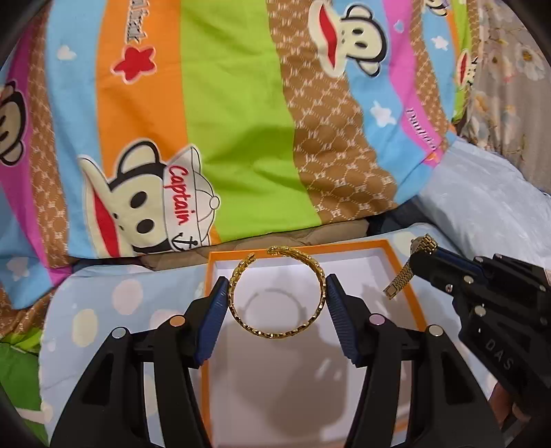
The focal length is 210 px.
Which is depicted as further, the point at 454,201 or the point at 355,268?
the point at 454,201

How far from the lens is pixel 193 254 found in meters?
0.28

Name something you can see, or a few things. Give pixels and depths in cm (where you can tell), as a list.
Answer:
- twisted chain look [277,296]
- bright striped monkey blanket [234,121]: 25.8 cm

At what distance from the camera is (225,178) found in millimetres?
287

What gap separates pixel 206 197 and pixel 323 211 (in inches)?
6.98

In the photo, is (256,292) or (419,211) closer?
(256,292)

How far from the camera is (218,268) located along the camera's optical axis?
22.5cm

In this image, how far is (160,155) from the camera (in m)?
0.25

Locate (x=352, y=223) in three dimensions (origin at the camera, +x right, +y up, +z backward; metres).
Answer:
(0.130, 0.000, -0.339)

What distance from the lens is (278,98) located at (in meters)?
0.27

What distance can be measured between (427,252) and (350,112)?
11.05 inches

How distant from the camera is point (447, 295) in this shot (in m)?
0.20

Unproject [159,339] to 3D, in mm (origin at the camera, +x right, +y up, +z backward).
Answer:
(-43, -43, -62)

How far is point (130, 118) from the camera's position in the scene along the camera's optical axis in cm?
20.8

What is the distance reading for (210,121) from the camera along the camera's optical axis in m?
0.25

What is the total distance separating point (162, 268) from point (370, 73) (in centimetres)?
51.2

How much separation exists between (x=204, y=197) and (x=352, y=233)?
0.24 metres

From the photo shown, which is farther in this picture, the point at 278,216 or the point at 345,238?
the point at 345,238
